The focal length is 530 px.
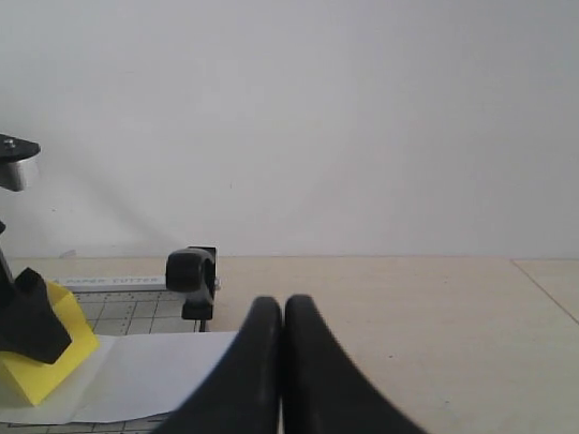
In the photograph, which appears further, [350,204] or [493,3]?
[350,204]

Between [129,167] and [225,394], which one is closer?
[225,394]

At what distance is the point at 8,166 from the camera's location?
34.6cm

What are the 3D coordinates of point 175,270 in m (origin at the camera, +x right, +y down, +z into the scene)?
(-0.098, 0.046, 0.456)

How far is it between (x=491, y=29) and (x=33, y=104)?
539mm

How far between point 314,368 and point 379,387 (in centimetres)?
42.7

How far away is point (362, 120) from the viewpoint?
0.643 metres

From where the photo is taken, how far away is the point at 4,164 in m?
0.344

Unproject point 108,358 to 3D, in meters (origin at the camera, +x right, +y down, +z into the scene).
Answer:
(-0.151, 0.118, 0.453)

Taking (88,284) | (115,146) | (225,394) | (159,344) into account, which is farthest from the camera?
(115,146)

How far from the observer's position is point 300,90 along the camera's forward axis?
24.53 inches

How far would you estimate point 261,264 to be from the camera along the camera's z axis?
0.702 m

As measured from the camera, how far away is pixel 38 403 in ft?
1.308

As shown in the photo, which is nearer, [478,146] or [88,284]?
[88,284]

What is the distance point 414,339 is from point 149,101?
39.9 centimetres

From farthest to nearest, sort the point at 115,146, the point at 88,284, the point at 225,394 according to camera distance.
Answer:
the point at 115,146 → the point at 88,284 → the point at 225,394

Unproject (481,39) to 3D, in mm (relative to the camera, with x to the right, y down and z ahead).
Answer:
(222, -205, 606)

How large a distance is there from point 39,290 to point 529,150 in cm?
57.7

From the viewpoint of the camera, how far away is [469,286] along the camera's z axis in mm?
663

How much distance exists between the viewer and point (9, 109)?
0.619 m

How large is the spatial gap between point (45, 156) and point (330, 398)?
2.136 feet

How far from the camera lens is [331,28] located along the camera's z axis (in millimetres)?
593

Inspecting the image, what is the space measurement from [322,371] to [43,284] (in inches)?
13.09
